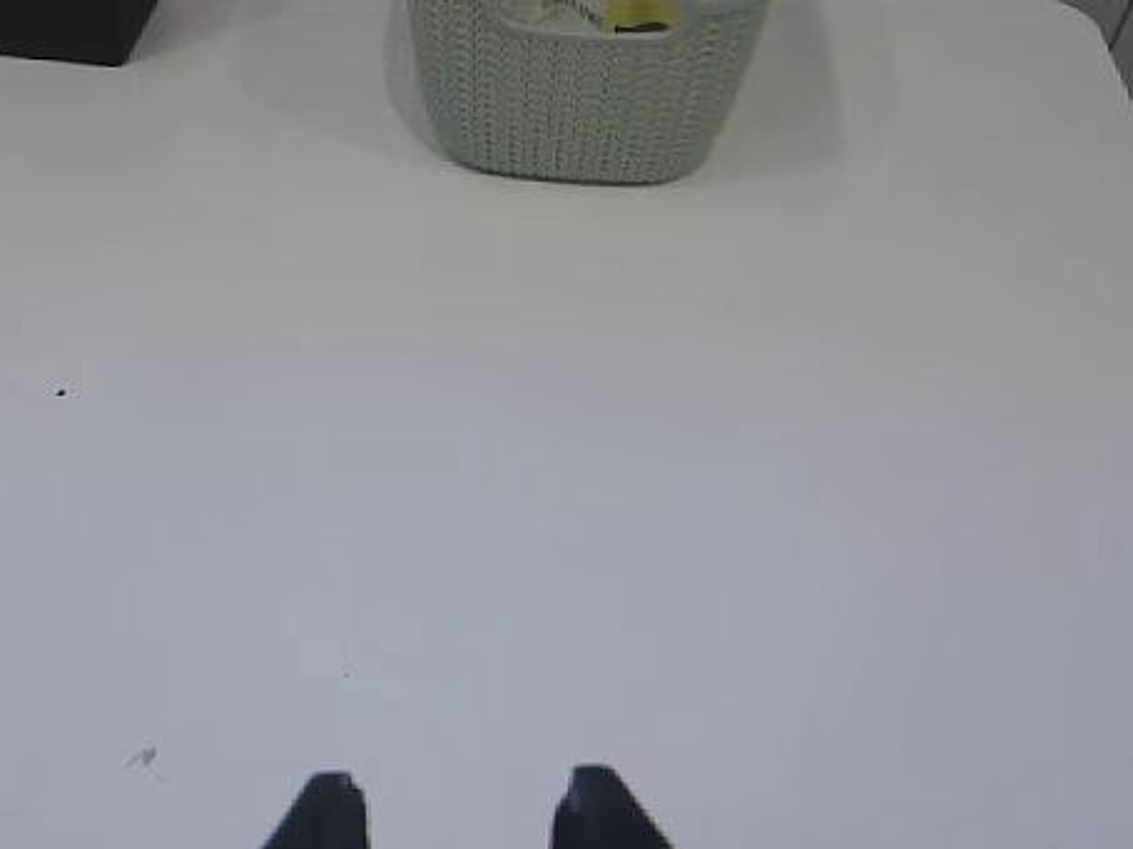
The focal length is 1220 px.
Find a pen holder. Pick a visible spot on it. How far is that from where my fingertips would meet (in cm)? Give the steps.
Where the fingertips would meet: at (452, 805), depth ≈ 12.1 cm
Pen holder: at (529, 100), depth ≈ 50.9 cm
Ahead = object depth − fingertip depth = 50.9 − 12.1 = 38.8 cm
Right of the fingertips ≈ 2.8 cm
Down from the fingertips ≈ -21.2 cm
Straight-line distance = √(ahead² + right² + down²) = √(38.8² + 2.8² + (-21.2)²) = 44.3 cm
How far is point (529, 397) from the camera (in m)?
0.47
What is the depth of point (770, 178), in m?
0.55
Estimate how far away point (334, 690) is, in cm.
38.4
